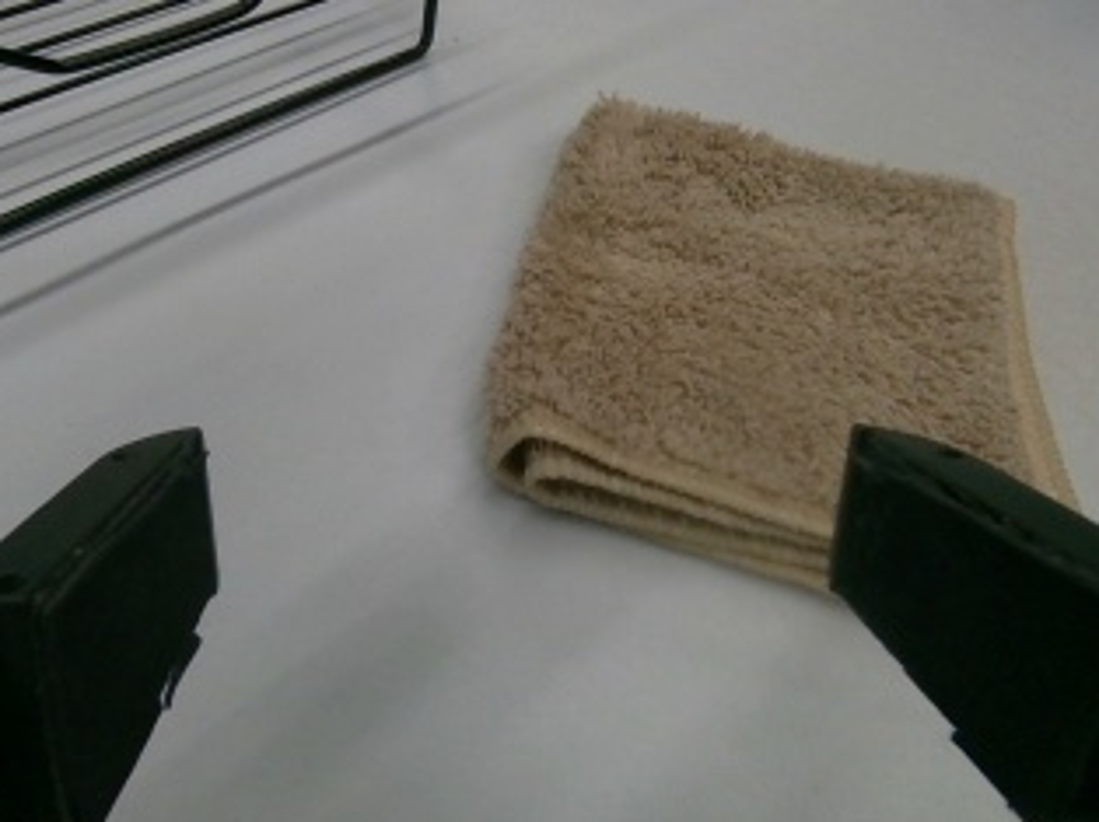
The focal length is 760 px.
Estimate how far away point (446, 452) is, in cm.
17.5
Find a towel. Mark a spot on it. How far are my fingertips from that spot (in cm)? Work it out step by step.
Where the fingertips would meet: pixel (510, 470), depth ≈ 11.4 cm
Towel: pixel (768, 295), depth ≈ 19.1 cm
Forward = object depth - fingertip depth = 19.1 - 11.4 = 7.7 cm
Right of the fingertips ≈ 7.1 cm
Down from the fingertips ≈ -3.9 cm
Distance = √(forward² + right² + down²) = √(7.7² + 7.1² + (-3.9)²) = 11.2 cm
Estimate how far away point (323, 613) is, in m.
0.153
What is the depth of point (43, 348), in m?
0.182
